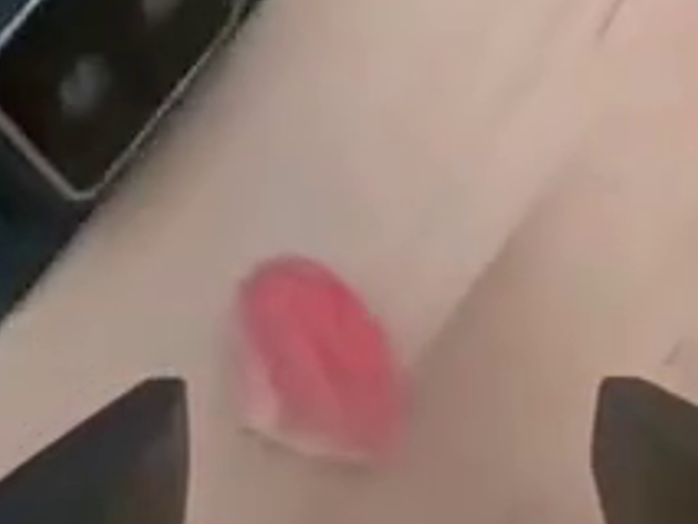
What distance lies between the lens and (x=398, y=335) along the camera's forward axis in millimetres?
164

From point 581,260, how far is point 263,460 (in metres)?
0.058

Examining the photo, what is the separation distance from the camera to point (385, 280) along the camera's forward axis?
0.547 ft

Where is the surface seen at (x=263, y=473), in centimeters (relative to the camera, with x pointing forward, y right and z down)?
(16.0, -1.3, 3.2)

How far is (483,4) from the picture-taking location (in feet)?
0.587

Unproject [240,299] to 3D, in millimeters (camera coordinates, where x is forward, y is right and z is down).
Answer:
(166, -17, 6)

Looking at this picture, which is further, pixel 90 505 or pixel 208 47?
pixel 208 47

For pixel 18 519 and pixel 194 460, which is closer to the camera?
pixel 18 519

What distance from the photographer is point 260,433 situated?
6.34 inches

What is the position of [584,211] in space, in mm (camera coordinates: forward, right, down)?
(169, 37, -8)

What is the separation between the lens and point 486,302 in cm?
16.5

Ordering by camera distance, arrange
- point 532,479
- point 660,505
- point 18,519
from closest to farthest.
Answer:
point 18,519 < point 660,505 < point 532,479

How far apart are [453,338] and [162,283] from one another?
46 mm

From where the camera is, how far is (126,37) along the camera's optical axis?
0.463 feet

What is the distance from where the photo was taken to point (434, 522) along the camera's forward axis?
6.19 inches

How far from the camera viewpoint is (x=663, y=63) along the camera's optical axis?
17.5 centimetres

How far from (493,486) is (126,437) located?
0.083m

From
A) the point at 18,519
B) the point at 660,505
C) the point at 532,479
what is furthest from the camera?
the point at 532,479

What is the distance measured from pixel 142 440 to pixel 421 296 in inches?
3.30

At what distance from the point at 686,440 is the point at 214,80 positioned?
11.0 centimetres

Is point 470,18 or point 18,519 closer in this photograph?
point 18,519

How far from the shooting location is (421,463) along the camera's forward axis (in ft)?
0.522

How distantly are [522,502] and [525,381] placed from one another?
0.059 feet
